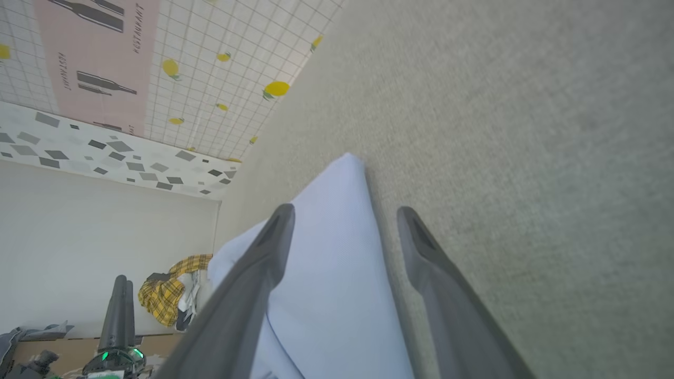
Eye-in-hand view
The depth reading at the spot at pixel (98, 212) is 152.4 cm.
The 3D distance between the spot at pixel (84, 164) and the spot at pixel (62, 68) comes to 69.2 cm.
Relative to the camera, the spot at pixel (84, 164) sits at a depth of 131.6 cm.
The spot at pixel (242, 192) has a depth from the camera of 47.5 cm.
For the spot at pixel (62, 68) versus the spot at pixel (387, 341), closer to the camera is the spot at pixel (387, 341).
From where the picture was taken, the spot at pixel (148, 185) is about 156.3 cm away.
